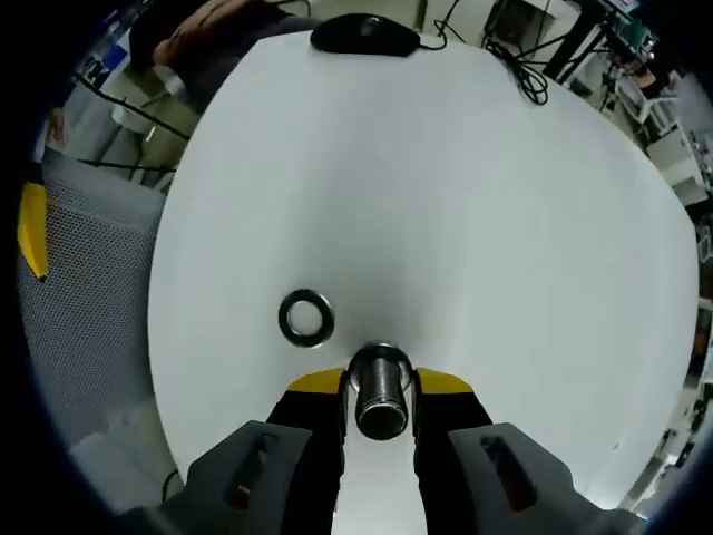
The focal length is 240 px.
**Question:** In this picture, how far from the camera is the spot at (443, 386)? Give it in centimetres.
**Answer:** 8.5

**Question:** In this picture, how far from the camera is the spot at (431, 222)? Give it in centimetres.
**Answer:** 14.6

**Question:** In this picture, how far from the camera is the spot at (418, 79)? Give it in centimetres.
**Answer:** 16.0

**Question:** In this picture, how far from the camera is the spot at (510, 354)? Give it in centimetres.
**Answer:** 13.7

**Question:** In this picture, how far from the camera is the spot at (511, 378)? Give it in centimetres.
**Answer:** 13.5

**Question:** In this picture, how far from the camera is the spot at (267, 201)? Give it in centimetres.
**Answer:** 14.8

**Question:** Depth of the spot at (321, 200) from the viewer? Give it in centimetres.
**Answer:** 14.8

